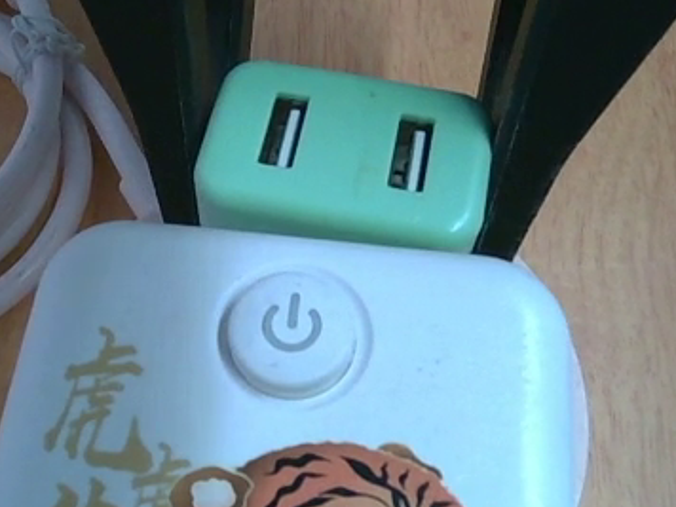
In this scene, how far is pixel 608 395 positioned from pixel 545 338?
10.9 centimetres

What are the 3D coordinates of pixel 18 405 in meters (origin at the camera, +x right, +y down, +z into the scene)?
(-0.031, 0.015, 0.069)

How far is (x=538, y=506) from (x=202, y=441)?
0.101 feet

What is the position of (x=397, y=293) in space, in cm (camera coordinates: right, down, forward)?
(0.6, 0.4, 7.6)

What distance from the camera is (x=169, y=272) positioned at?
0.08m

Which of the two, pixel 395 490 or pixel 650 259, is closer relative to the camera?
pixel 395 490

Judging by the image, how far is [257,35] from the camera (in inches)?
8.22

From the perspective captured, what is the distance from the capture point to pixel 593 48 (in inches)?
3.72

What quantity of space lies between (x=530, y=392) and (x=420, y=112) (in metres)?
0.05

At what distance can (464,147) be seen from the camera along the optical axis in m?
0.10

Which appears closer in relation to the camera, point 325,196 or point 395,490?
point 395,490

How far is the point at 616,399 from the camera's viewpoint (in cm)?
17.3

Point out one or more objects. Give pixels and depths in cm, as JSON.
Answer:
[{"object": "socket", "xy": [281, 492], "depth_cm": 6.5}]

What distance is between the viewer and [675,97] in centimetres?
21.4

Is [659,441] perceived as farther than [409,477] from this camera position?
Yes

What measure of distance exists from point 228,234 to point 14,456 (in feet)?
0.10

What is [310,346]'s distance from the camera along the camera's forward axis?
0.07 m

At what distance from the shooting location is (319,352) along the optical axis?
0.07m
